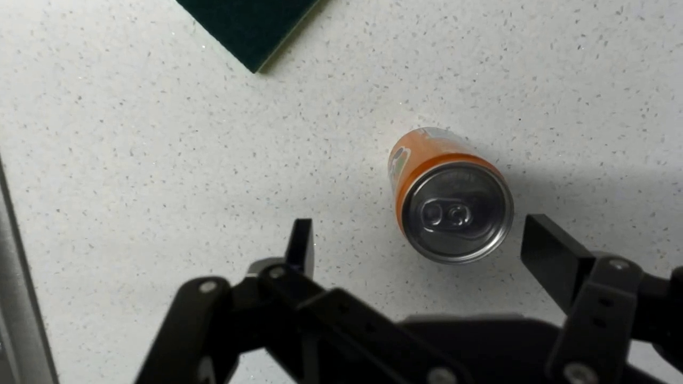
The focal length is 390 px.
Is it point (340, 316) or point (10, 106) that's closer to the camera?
point (340, 316)

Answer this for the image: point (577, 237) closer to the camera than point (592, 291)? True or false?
False.

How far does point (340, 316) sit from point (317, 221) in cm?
21.8

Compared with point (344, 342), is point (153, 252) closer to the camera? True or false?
False.

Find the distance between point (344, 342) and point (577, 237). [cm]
28.0

